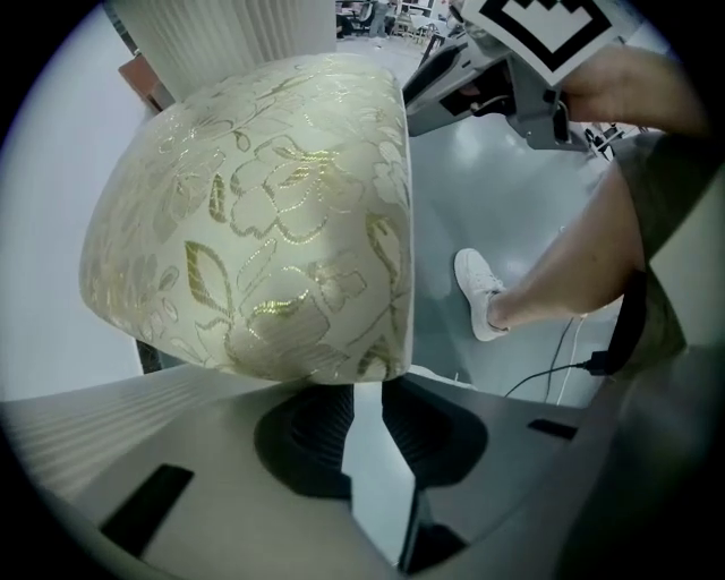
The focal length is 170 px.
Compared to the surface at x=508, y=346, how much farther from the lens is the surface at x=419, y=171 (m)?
0.088 metres
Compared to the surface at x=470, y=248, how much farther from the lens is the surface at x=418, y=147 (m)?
0.086 metres
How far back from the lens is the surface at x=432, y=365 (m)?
0.455 metres
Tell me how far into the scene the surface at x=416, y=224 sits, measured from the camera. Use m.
0.520 metres
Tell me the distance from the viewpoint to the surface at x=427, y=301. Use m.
0.483 metres
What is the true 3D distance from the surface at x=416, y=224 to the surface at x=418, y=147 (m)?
0.392 metres
